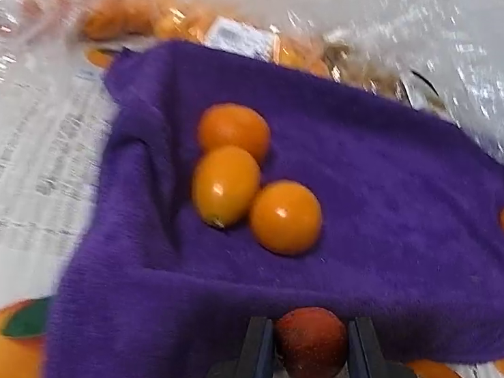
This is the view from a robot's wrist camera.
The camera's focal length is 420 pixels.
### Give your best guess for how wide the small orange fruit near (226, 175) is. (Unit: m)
That'd be about 0.031 m.

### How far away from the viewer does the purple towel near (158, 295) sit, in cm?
Roughly 12.5 cm.

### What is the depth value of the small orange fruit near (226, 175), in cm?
Somewhere near 19.0 cm.

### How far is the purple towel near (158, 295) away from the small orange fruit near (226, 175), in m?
roughly 0.080 m

